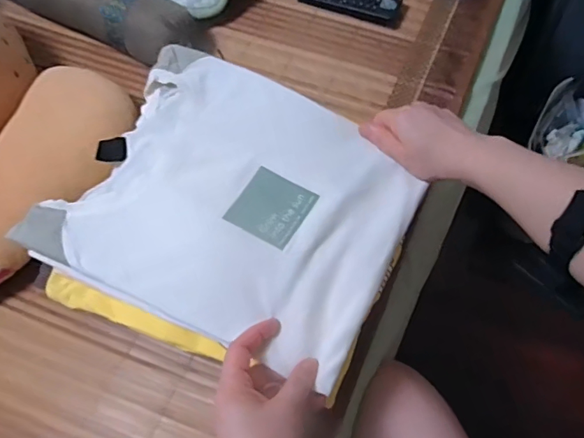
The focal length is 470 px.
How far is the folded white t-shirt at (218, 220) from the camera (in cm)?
43.6
